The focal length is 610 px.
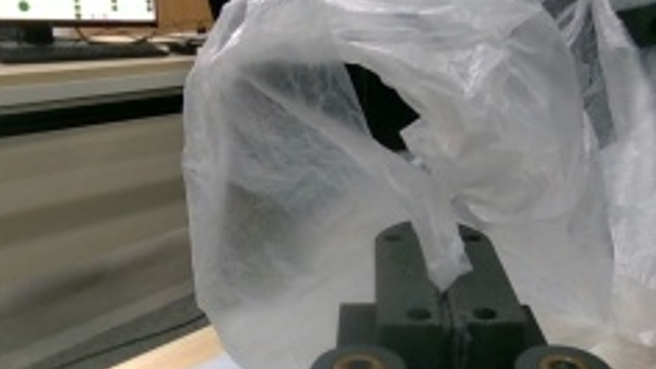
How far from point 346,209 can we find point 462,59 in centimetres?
3.7

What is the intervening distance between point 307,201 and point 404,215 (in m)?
0.020

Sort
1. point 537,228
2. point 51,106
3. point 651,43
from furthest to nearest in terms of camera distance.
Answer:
point 51,106, point 651,43, point 537,228

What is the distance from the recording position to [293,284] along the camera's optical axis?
0.452ft

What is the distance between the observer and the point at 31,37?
1771 mm

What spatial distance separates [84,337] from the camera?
176.2 cm

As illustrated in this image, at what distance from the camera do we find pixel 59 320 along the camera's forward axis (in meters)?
1.814

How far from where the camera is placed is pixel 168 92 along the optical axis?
134.6 cm

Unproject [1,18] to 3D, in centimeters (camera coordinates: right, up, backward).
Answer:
(-83.5, 42.5, -164.7)

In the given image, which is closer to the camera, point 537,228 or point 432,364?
point 432,364

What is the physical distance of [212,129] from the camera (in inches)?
4.83

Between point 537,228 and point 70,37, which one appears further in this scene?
point 70,37

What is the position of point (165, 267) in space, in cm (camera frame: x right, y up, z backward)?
(-56.0, -29.3, -212.4)

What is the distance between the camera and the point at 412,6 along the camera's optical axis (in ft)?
0.377

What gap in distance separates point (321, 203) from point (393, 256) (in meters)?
0.028

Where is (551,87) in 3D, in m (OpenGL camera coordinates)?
(0.048, 0.021, -0.127)

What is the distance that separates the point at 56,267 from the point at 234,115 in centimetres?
166.8

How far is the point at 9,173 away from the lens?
146.9cm

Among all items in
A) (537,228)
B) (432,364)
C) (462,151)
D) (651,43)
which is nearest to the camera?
(432,364)

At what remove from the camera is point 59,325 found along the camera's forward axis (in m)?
1.796

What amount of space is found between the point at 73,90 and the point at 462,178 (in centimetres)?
129.6

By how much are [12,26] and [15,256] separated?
615 millimetres

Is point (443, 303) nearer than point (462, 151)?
Yes
